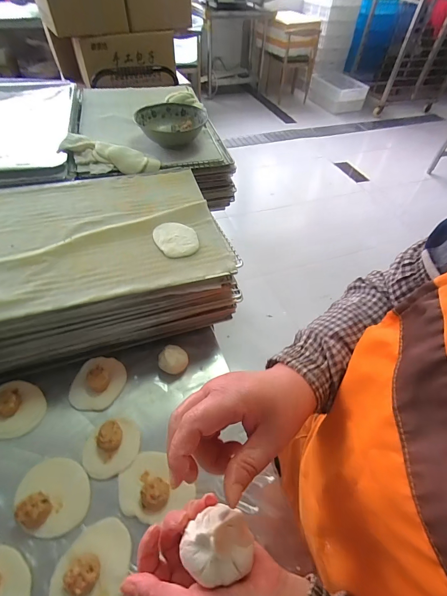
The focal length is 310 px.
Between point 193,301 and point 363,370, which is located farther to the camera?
point 193,301

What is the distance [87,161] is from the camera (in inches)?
30.42

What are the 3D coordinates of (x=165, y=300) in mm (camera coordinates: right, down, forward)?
(-102, 4, 541)

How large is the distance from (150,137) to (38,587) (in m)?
0.916

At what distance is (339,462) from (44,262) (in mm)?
539

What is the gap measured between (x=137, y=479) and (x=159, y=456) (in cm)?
4.5

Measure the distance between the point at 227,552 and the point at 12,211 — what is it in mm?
704

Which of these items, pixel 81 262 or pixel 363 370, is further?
pixel 81 262

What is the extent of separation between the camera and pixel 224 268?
548 mm

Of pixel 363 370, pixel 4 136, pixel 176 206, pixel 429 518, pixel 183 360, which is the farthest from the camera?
pixel 4 136

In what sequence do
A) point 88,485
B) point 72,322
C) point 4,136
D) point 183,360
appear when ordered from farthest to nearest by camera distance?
point 4,136 > point 183,360 > point 72,322 > point 88,485

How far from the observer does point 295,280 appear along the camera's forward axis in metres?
1.726

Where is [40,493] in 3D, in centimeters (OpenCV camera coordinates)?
(-25.9, 27.6, 43.2)

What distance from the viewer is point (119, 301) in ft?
1.687

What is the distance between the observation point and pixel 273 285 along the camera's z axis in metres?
1.737

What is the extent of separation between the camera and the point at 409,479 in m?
0.174

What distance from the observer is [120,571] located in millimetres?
394

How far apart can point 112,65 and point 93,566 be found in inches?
81.55

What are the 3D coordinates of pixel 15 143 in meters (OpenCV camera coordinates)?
(-0.692, -0.516, 1.021)

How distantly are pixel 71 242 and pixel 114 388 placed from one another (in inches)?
11.08

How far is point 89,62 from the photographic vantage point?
5.524 ft

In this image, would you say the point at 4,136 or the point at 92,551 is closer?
the point at 92,551

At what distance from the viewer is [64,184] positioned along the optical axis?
2.341ft
